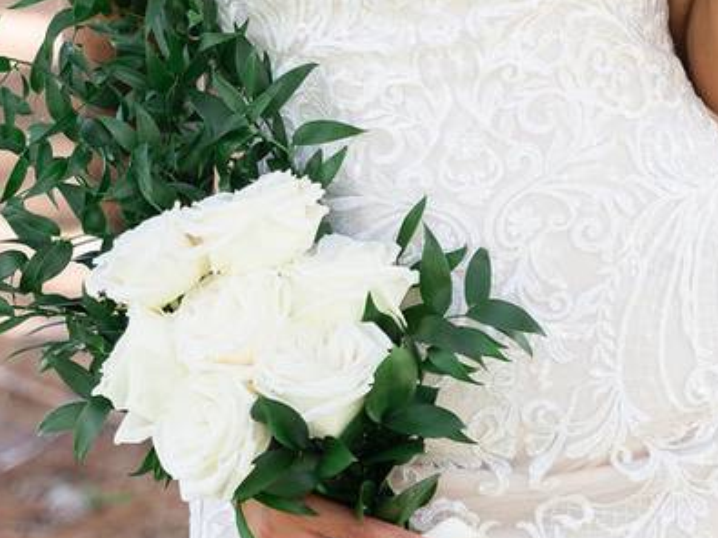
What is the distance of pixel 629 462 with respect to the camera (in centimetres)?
226

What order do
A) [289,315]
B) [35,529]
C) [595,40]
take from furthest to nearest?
[35,529]
[595,40]
[289,315]

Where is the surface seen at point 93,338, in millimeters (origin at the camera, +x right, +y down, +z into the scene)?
(-285, 76, 2125)

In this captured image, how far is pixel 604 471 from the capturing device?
7.38 feet

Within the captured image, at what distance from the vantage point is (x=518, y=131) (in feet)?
7.54

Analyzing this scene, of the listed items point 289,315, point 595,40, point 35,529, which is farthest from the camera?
point 35,529

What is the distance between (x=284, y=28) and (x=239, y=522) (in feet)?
2.09

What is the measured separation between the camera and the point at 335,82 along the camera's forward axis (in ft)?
7.60

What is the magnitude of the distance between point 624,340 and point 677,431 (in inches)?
5.1

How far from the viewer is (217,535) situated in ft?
7.48

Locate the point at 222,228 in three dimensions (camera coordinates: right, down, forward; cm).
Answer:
(-14, -4, 200)

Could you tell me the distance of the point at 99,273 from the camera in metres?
2.05

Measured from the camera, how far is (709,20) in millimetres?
2421

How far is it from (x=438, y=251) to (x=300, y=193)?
16 cm

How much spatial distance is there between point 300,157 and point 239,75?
14 centimetres

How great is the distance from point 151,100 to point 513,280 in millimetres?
457

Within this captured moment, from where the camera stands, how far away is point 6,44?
367 inches

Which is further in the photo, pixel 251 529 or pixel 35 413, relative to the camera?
pixel 35 413

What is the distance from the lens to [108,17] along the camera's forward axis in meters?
2.32

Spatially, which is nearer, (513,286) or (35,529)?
(513,286)

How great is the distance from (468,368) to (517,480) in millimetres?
236

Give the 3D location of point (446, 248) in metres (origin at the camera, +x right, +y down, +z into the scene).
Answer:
(0.10, -0.02, 2.25)

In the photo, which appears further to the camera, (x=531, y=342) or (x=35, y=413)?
(x=35, y=413)
